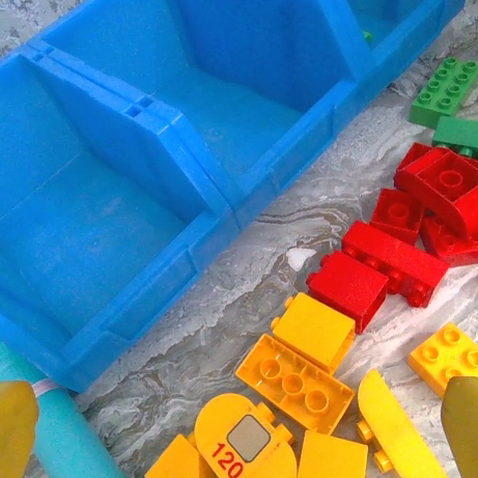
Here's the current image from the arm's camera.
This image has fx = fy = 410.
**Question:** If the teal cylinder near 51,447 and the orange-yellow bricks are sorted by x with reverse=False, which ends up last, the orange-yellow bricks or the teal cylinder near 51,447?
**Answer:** The orange-yellow bricks

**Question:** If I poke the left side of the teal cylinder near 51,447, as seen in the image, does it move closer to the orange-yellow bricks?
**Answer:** Yes

